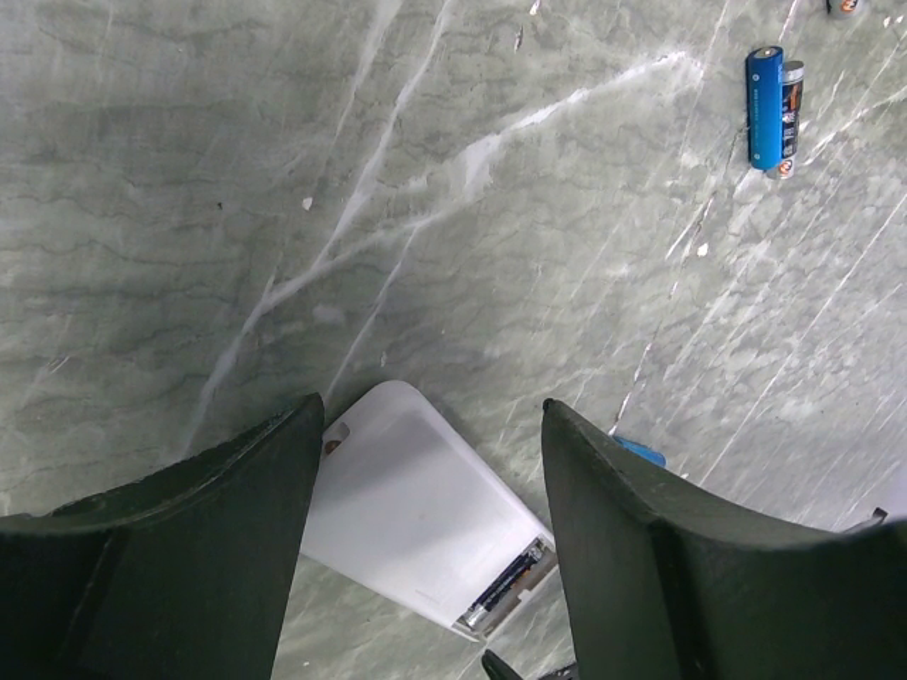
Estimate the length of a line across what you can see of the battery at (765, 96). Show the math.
Real span ~ 4.3 cm
Opposite edges: (765, 47), (765, 169)
Span in pixels = 169 - 47 = 122 px
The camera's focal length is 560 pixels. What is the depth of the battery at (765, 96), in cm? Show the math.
Depth = focal length * real span / span in pixels = 560 * 4.3 / 122 = 19.7 cm
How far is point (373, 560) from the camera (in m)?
0.17
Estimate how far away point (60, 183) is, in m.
0.10
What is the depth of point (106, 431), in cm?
12.5
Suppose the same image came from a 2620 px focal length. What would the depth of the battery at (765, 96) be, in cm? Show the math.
Depth = focal length * real span / span in pixels = 2620 * 4.3 / 122 = 92.3 cm
